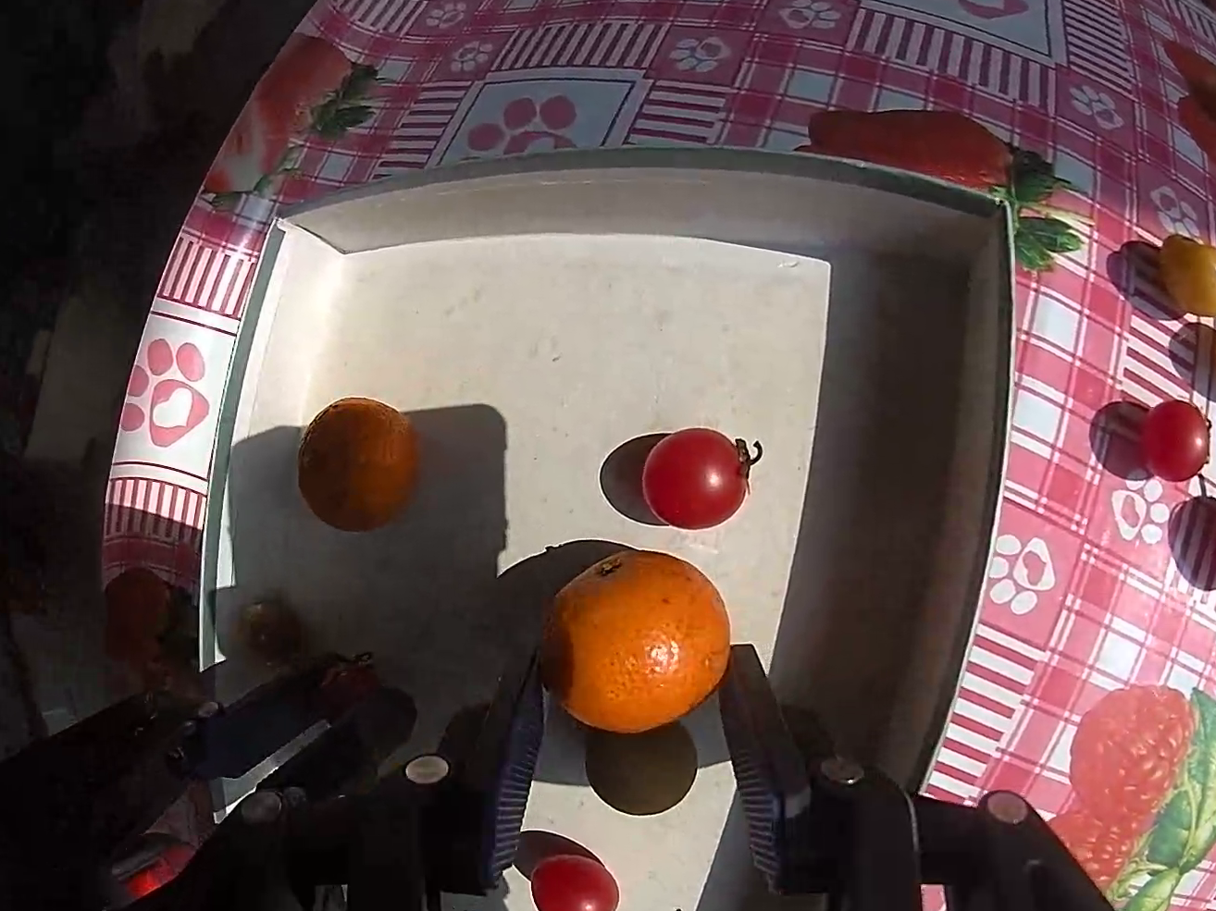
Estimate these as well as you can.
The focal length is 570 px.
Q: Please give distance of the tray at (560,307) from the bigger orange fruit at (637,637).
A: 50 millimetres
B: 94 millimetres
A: B
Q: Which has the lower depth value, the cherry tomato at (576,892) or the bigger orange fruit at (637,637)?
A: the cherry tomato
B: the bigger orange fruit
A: B
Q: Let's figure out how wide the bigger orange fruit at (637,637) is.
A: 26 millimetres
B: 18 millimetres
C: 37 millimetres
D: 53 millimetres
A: C
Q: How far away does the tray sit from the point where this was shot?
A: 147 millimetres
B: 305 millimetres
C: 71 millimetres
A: A
